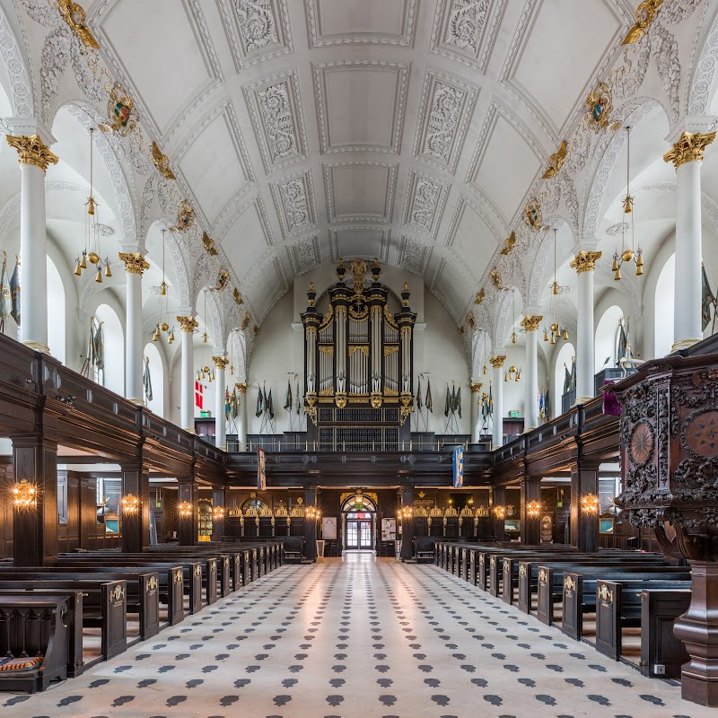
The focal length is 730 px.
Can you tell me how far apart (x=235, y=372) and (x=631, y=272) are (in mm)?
16779

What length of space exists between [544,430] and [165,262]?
1214cm

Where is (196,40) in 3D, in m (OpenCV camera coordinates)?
(-3.42, -6.67, 15.41)

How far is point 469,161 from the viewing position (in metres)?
21.0

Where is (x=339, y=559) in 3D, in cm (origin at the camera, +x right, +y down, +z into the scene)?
(-72, 751, 2750)

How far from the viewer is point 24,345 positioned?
35.2ft

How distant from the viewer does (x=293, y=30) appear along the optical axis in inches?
667

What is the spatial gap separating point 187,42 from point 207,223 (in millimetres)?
7327

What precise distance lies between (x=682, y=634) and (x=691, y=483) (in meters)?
1.67

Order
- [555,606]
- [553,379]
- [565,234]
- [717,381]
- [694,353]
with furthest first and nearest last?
1. [553,379]
2. [565,234]
3. [555,606]
4. [694,353]
5. [717,381]

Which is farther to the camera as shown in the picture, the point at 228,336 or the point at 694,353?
the point at 228,336

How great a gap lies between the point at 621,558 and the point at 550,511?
15854 mm

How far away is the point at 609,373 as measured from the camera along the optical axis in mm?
19531

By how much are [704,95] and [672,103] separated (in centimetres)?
57

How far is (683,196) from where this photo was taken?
1173 cm

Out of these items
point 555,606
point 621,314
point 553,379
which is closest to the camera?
point 555,606

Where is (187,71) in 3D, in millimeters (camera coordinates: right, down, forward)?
(-3743, -6264, 15992)

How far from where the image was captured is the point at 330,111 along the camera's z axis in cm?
2084

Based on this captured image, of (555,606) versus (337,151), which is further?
(337,151)

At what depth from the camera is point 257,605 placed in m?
14.0

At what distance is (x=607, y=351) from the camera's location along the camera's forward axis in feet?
87.2

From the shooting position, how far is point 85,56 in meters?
13.2

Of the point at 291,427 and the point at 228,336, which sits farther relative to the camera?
the point at 291,427
